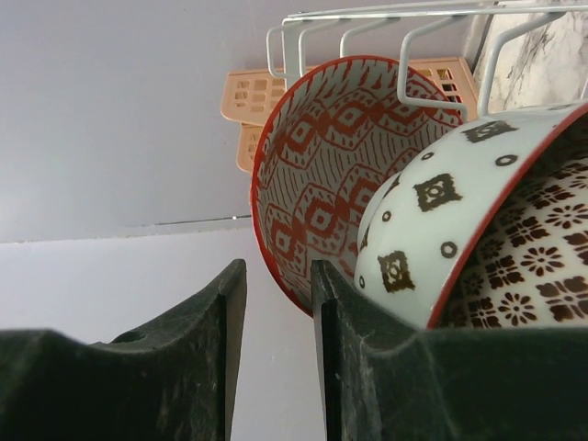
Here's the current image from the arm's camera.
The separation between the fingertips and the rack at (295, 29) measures 0.172 m.
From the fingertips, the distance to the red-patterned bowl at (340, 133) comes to 0.077 m.
